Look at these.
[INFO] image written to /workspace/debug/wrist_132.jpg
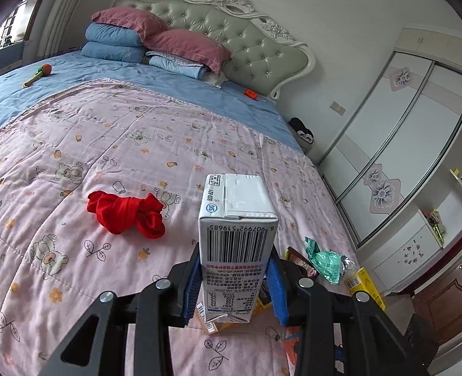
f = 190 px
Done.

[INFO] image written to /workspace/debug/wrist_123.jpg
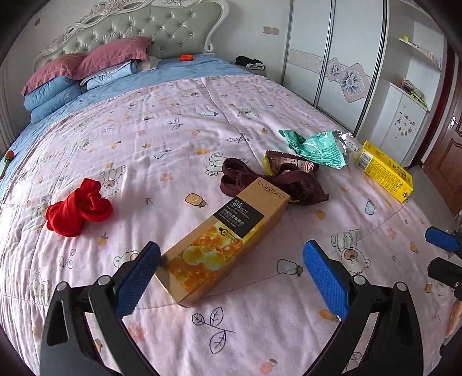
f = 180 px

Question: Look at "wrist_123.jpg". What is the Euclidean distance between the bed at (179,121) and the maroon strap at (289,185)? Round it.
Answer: It's about 25cm.

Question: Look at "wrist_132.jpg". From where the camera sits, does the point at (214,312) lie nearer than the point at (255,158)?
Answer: yes

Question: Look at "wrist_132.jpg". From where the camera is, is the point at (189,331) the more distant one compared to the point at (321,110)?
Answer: no

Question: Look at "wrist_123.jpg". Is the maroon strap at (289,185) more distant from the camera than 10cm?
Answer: yes

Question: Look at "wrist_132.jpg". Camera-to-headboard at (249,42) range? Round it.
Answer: That's 138cm.

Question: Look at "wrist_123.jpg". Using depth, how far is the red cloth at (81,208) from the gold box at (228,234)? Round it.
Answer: Best guess: 16cm.

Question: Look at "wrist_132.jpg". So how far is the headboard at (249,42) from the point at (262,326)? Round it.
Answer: Roughly 190cm.

